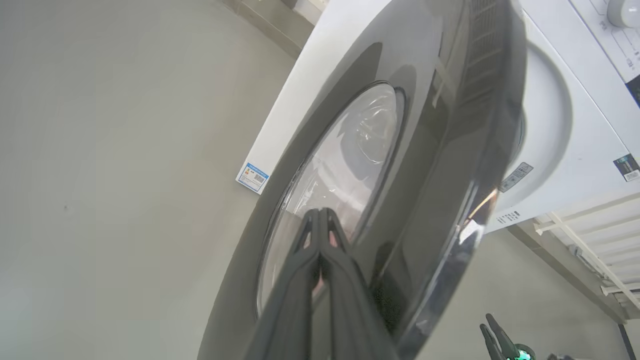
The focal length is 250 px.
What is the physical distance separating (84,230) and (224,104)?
23.14 inches

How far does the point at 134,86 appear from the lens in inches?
29.75

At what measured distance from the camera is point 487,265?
1.480m

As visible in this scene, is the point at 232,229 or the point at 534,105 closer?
the point at 534,105

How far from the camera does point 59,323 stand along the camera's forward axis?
0.481m

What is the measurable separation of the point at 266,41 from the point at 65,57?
0.784 metres

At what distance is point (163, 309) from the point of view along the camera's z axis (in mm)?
581

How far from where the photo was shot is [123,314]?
543mm

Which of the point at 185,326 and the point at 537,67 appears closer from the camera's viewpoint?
the point at 537,67

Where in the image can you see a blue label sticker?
(252, 176)

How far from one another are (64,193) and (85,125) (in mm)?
204

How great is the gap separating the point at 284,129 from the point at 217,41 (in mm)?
796

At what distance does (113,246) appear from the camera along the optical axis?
582 millimetres

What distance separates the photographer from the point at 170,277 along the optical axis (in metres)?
0.618

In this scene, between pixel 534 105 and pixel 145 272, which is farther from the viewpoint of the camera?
pixel 145 272

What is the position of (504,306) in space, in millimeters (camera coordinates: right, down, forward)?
(1094, 686, 1385)

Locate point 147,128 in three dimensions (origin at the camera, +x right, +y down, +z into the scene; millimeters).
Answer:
(-526, -192, 730)

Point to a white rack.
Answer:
(590,235)

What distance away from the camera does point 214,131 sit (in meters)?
0.843
